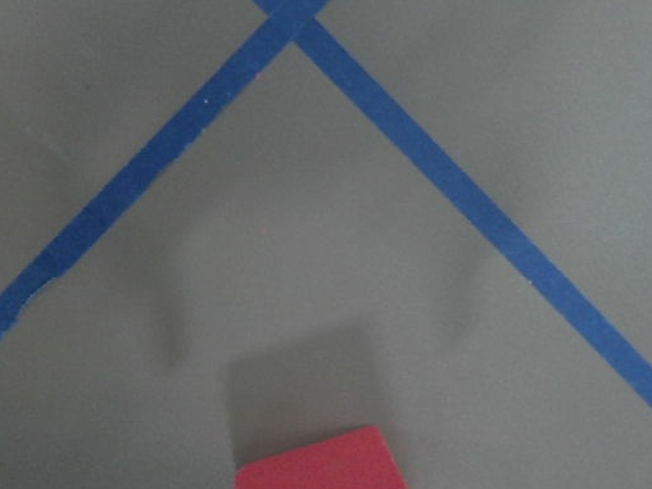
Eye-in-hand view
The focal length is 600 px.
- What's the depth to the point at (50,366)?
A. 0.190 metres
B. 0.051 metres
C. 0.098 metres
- A
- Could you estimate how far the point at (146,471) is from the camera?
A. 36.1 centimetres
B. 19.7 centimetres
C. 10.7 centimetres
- B
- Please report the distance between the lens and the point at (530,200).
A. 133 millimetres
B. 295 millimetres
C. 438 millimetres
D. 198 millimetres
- D
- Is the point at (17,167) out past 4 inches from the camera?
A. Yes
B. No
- A
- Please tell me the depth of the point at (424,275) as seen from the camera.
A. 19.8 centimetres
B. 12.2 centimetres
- A
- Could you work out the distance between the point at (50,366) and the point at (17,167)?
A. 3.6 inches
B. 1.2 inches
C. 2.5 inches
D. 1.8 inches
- C
